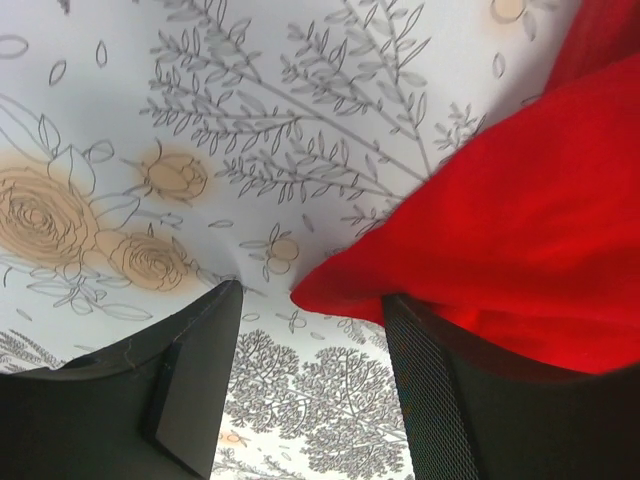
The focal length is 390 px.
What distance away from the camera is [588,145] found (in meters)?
0.110

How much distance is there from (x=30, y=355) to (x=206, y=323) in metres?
0.133

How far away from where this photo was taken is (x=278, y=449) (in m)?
0.218

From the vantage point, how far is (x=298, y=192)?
0.130 m

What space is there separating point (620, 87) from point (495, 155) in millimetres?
33

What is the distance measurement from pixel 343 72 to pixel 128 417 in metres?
0.097

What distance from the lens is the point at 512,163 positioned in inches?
4.58

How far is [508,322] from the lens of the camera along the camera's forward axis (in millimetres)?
148

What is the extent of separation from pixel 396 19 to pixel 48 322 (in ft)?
0.584

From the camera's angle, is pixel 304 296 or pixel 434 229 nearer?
pixel 434 229

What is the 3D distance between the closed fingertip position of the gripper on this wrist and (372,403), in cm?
8.0

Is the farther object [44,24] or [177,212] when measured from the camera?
[177,212]

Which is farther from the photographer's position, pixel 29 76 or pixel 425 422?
pixel 29 76

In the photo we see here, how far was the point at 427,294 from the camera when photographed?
0.141m

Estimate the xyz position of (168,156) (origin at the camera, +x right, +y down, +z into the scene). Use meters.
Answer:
(-0.046, -0.028, 0.124)

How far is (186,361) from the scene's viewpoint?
88 mm

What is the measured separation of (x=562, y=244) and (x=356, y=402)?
0.384ft

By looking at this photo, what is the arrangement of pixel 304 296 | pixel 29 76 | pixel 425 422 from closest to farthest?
pixel 425 422 < pixel 29 76 < pixel 304 296

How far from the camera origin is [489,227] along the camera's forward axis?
12.8 centimetres

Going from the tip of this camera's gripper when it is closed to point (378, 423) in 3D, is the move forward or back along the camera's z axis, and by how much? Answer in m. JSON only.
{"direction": "forward", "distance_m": 0.051}

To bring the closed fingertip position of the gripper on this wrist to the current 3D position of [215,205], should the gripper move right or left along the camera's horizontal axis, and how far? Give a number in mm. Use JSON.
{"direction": "left", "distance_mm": 32}

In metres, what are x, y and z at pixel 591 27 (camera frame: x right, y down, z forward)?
(0.071, -0.055, 0.099)

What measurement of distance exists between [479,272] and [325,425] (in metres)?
0.119

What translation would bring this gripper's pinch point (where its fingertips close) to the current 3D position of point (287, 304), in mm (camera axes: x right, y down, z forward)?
(-8, 6, 8)

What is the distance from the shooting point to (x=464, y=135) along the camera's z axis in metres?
0.117

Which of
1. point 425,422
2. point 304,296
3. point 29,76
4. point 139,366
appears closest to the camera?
point 139,366

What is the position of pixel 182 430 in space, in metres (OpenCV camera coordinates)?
(-0.029, 0.041, 0.086)
